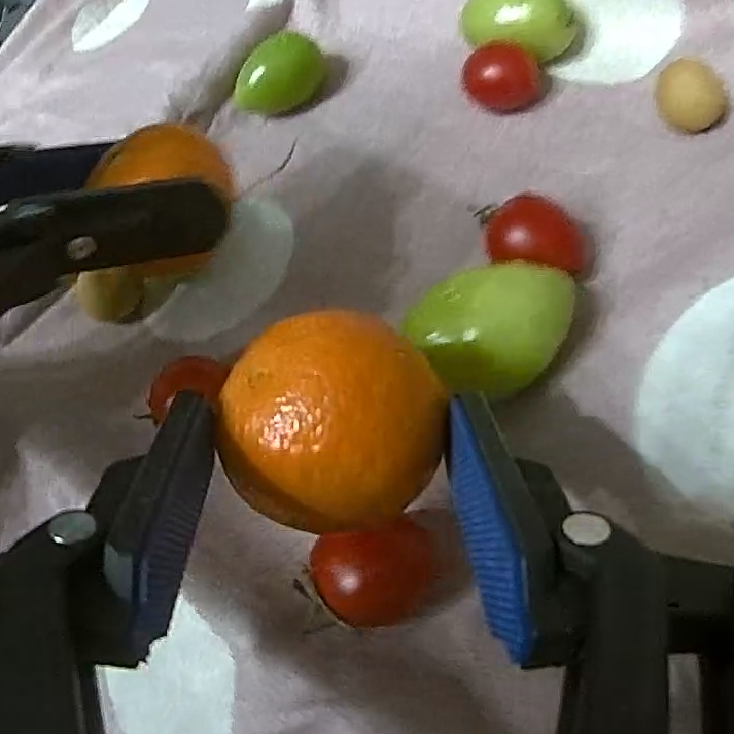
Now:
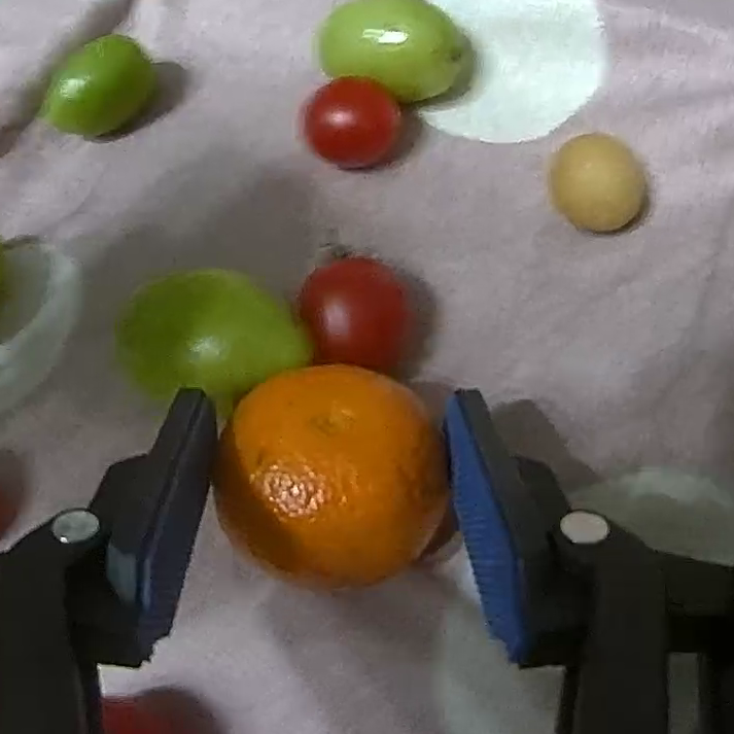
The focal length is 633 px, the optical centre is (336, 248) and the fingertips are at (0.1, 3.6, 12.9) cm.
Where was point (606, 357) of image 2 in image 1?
[718, 210]
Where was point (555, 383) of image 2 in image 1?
[683, 243]
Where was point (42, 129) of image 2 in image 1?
[231, 112]
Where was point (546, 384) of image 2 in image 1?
[676, 245]
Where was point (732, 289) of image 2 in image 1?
out of view
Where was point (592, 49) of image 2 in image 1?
[672, 5]
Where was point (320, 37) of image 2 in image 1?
[463, 18]
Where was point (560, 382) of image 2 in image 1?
[688, 234]
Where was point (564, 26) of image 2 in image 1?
out of view
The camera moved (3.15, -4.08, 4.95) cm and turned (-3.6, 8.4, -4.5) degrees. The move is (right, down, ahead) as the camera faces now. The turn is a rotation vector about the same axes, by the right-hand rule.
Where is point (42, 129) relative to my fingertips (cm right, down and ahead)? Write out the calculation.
In image 1: (231, 112)
Lens distortion: too large to triangulate
Depth ≈ 23.7 cm
Right of the camera ≈ -12.1 cm
Down from the camera ≈ -4.9 cm
Offset = (right, down, depth) - fingertips = (-12.1, -4.9, 23.7) - (0.1, 3.6, 12.9) = (-12.2, -8.5, 10.8) cm
If I closed now, would that point be between the fingertips? no
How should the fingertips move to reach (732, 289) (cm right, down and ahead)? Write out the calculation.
In image 1: out of view, so can't triangulate
Depth ≈ 12.2 cm
Right of the camera ≈ 8.9 cm
Down from the camera ≈ 0.9 cm
Offset = (right, down, depth) - fingertips = (8.9, 0.9, 12.2) - (0.1, 3.6, 12.9) = (8.8, -2.7, -0.7) cm
If I closed now, would that point be between the fingertips? no
